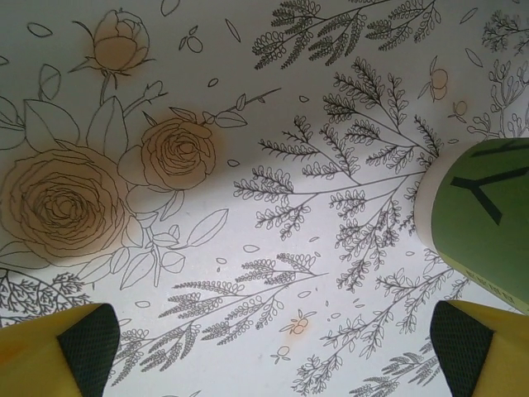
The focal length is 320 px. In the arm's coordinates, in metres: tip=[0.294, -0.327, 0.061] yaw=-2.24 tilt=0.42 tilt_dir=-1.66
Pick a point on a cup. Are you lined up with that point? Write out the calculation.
Cup: pixel (495, 236)
Going straight down, the gripper lands at: (235, 259)
Gap right in the picture ≈ 0.083 m
Gap up in the picture ≈ 0.015 m
Picture right, in the arm's axes = (cos(yaw), sin(yaw)) = (cos(-2.24), sin(-2.24)) = (-0.620, -0.784)
Picture up, in the arm's axes = (-sin(yaw), cos(yaw)) = (0.784, -0.620)
Move = gap right * picture right + gap up * picture up = 0.083 * (-0.620, -0.784) + 0.015 * (0.784, -0.620) = (-0.040, -0.074) m
Goal = tip + move = (0.294, -0.327) + (-0.040, -0.074) = (0.254, -0.401) m
Length of the move = sqrt((-0.040)^2 + (-0.074)^2) = 0.084 m
Lined up (within 0.02 m)? 0.084 >= 0.02, so no
